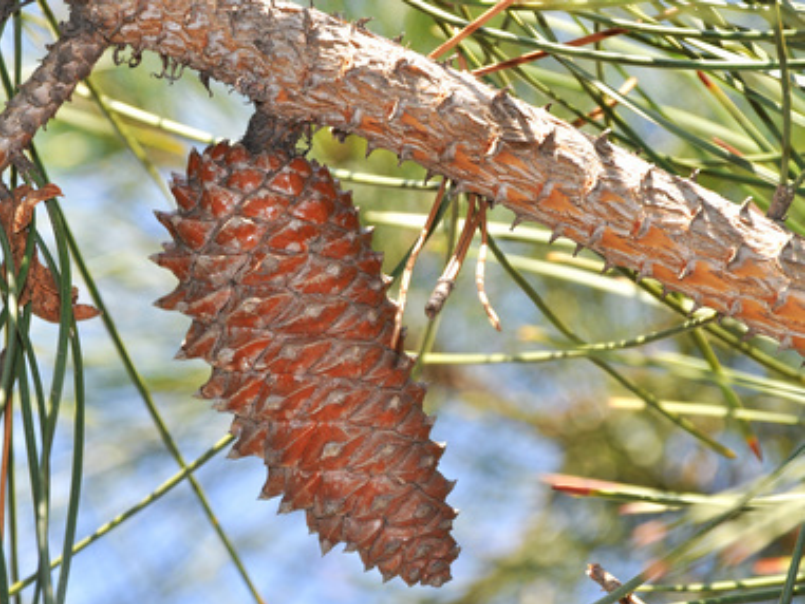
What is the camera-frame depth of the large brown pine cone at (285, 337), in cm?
100.0
